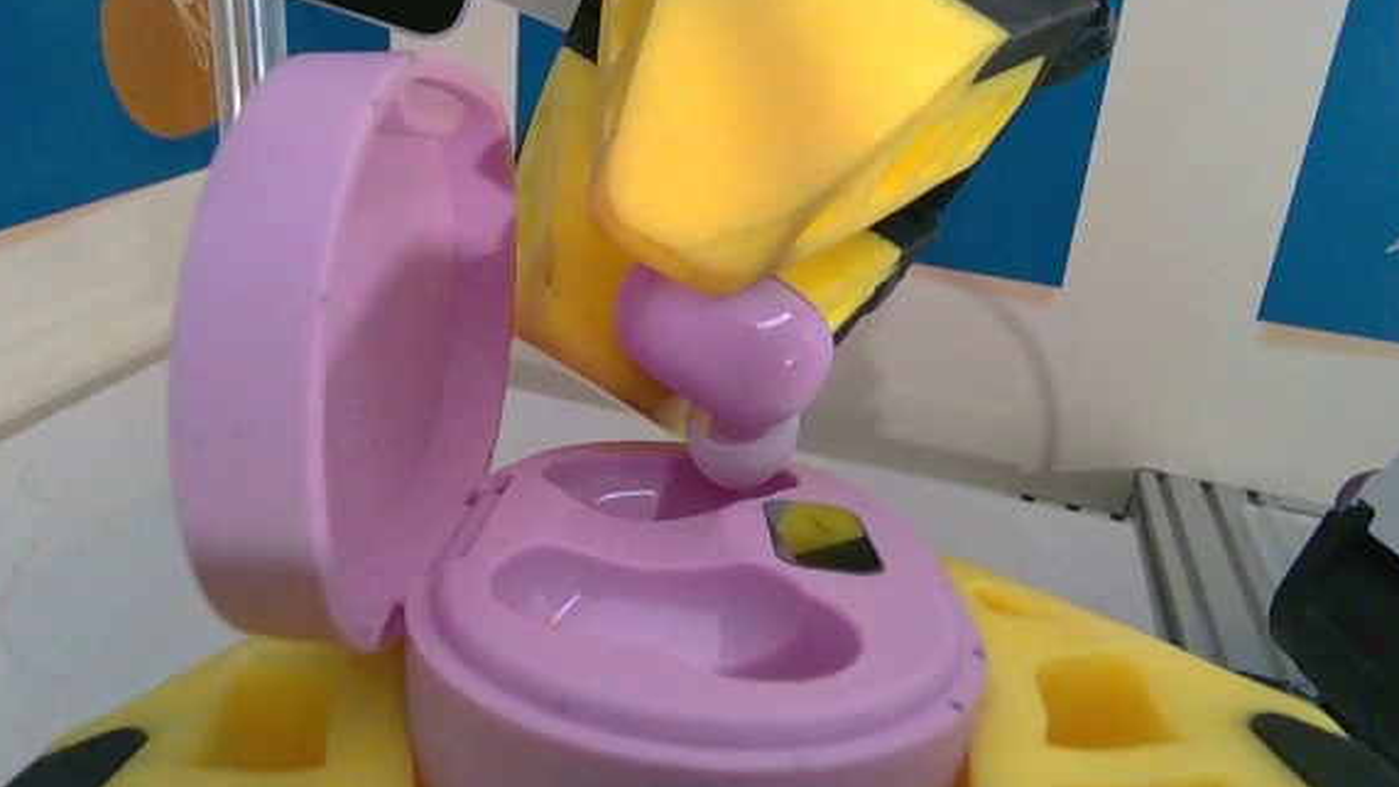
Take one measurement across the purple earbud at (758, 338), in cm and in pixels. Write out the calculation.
Actual span ≈ 1.5 cm
Opposite edges: (674, 391), (812, 306)
Span in pixels = √((812 - 674)² + (391 - 306)²) = 162 px
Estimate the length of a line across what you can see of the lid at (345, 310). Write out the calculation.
Actual span ≈ 4.4 cm
Opposite edges: (303, 636), (379, 55)
Span in pixels = √((379 - 303)² + (636 - 55)²) = 586 px
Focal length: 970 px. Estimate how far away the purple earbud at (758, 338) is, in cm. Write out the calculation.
Distance from the camera = focal length · actual span / span in pixels = 970 · 1.5 / 162 = 9.0 cm
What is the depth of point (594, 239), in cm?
10.4
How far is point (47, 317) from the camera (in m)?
0.666
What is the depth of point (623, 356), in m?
0.095
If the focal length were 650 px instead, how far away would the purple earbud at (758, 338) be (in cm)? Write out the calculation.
Distance from the camera = focal length · actual span / span in pixels = 650 · 1.5 / 162 = 6.0 cm
